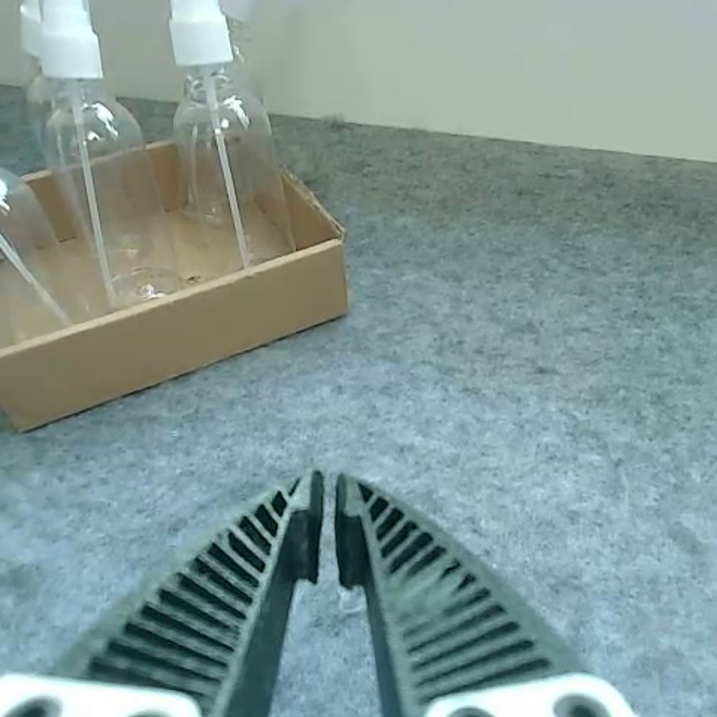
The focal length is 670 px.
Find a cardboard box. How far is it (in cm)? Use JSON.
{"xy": [59, 374], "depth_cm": 26.5}
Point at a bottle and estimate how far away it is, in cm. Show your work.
Pixel: (94, 148)
Opposite edges: (52, 170), (140, 132)
Size in pixels = sqrt((140 - 52)^2 + (170 - 132)^2) = 96 px
Actual size ≈ 4.1 cm
Depth = focal length * actual size / size in pixels = 670 * 4.1 / 96 = 28.6 cm
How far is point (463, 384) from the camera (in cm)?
27.9
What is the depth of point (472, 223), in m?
0.370
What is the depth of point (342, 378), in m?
0.287
